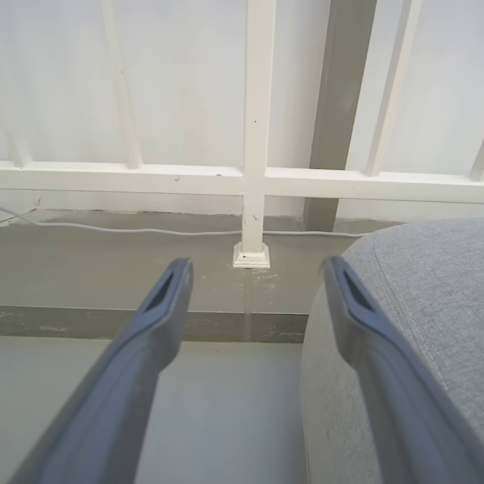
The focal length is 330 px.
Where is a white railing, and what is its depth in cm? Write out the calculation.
Location: (20, 173)
Endpoints: (246, 52), (246, 267)
Apparent size = 267 - 52 = 215 px
True size: about 36.4 cm
Distance from the camera = focal length * true size / apparent size = 330 * 36.4 / 215 = 55.9 cm
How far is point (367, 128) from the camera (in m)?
0.720
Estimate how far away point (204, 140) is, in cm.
78.3
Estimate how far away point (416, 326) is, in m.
0.204
